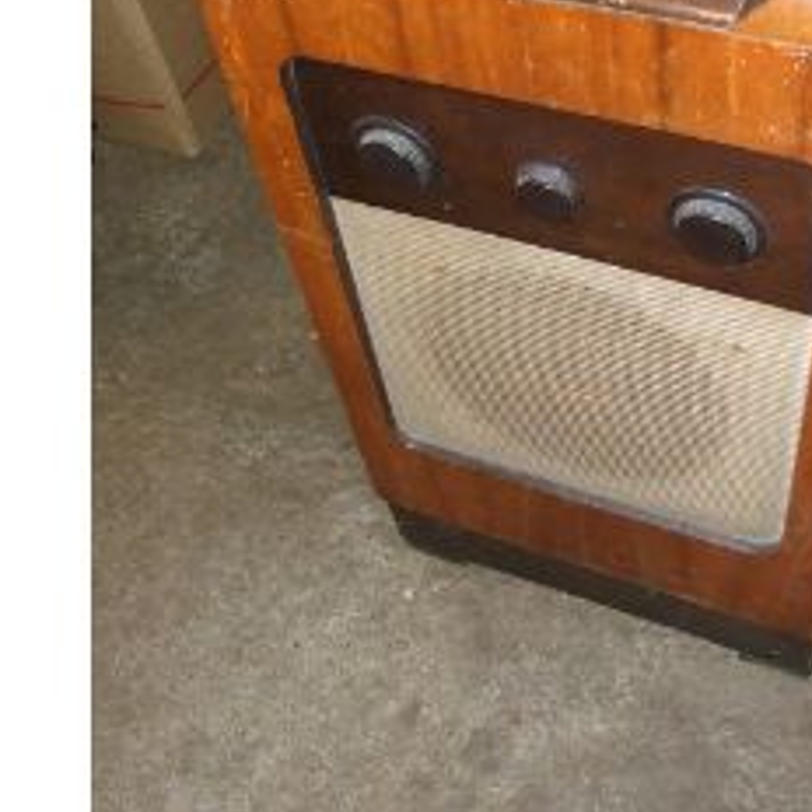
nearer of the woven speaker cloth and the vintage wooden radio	The vintage wooden radio.
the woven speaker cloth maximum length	0.38 m.
